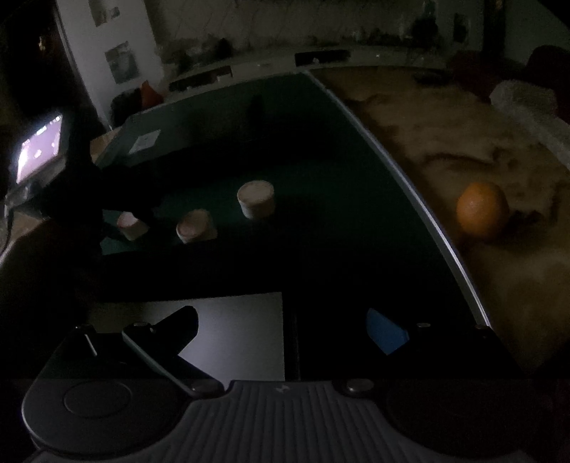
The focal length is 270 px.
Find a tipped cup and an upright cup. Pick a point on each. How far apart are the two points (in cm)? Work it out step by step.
Tipped cup: at (196, 226), depth ≈ 26.3 cm
Upright cup: at (256, 198), depth ≈ 27.8 cm
Offset in the image plane ≈ 6.7 cm
Depth offset = 27.8 − 26.3 = 1.5 cm
Distance = √(offset in the image plane² + depth offset²) = √(6.7² + 1.5²) = 6.9 cm
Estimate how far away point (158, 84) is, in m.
1.64
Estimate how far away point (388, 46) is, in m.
1.52
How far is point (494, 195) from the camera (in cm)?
20.6
